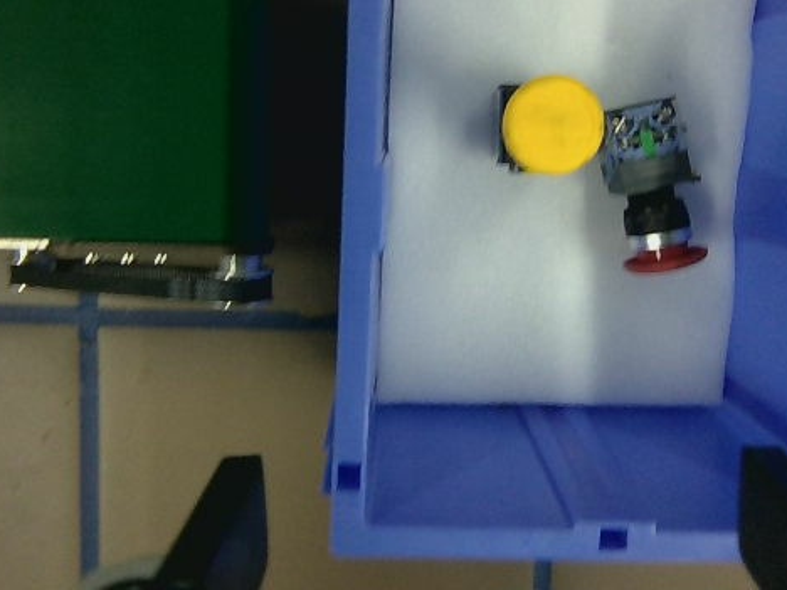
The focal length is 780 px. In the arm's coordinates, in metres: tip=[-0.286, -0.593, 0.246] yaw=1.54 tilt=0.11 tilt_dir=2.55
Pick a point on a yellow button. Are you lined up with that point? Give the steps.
Yellow button: at (554, 118)
Spot straight below the gripper: (438, 300)
Gap right in the picture ≈ 0.041 m
Gap up in the picture ≈ 0.081 m
Picture right, in the arm's axes = (cos(yaw), sin(yaw)) = (cos(1.54), sin(1.54)) = (0.031, 1.000)
Picture up, in the arm's axes = (-sin(yaw), cos(yaw)) = (-1.000, 0.031)
Move = gap right × picture right + gap up × picture up = 0.041 × (0.031, 1.000) + 0.081 × (-1.000, 0.031) = (-0.080, 0.044) m
New position = tip + move = (-0.286, -0.593) + (-0.080, 0.044) = (-0.366, -0.549) m
Length of the move = √((-0.080)² + 0.044²) = 0.091 m
Lined up (within 0.02 m)? 0.091 ≥ 0.02, so no
